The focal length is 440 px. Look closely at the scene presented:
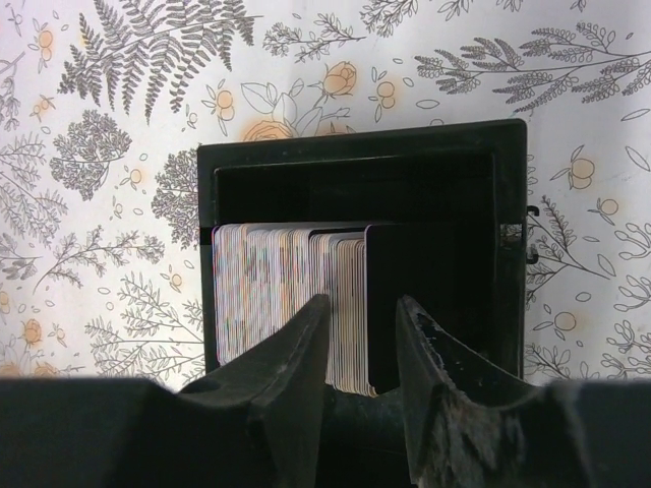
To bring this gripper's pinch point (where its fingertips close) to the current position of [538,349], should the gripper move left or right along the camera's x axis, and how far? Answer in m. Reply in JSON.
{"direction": "right", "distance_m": 0.087}

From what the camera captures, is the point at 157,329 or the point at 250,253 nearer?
the point at 250,253

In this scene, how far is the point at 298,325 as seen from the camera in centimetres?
11.0

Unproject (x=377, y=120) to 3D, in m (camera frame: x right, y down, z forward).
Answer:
(0.027, -0.063, 0.223)

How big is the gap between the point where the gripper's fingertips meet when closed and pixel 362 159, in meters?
0.049

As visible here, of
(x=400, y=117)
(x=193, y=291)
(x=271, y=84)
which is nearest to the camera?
(x=400, y=117)

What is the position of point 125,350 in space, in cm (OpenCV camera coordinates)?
(-13.4, 7.2, 30.7)

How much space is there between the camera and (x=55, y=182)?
0.324 m

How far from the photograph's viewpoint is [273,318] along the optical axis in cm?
16.2

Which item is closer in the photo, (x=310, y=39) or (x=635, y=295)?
(x=635, y=295)

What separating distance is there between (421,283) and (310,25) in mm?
160

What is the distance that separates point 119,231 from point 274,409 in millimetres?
278

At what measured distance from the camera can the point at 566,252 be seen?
190mm

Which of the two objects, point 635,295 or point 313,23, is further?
point 313,23

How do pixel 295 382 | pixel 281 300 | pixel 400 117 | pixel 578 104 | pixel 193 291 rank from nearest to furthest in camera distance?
pixel 295 382
pixel 281 300
pixel 578 104
pixel 400 117
pixel 193 291

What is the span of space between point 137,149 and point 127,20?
80 mm

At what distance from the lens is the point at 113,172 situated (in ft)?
0.986

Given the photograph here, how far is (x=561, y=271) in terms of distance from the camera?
0.191 meters

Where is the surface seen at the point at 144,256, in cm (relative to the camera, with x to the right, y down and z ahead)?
(-11.6, 0.8, 29.5)

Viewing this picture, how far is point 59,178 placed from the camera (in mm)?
322

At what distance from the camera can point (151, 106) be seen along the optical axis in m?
0.284

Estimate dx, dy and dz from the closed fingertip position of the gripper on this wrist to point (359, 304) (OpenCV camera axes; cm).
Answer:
(-0.1, 0.0, -0.2)

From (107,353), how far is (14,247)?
11.3 cm

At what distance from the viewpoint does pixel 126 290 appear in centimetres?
30.3

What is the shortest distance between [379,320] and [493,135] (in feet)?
0.227

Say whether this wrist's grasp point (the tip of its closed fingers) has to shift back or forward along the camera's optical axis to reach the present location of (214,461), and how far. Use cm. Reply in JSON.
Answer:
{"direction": "back", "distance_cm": 10.3}

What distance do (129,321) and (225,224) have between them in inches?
6.77
